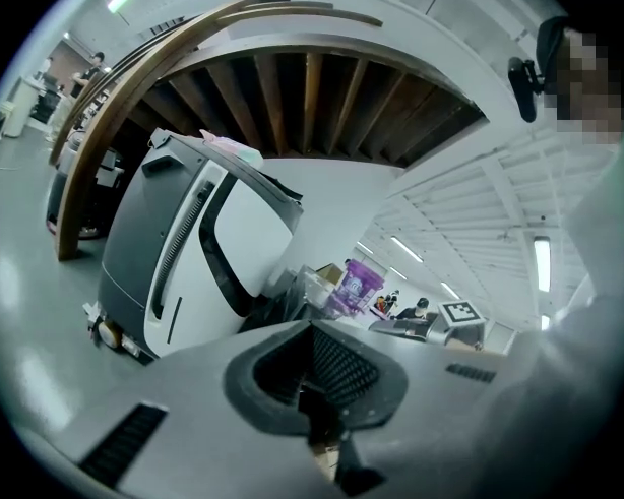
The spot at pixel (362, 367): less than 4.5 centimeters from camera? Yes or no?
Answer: no
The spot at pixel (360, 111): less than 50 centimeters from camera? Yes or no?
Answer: no
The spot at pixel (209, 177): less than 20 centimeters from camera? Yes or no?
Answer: no
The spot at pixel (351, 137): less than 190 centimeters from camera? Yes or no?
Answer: yes
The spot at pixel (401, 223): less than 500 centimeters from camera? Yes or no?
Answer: yes
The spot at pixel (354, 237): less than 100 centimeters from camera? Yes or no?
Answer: no
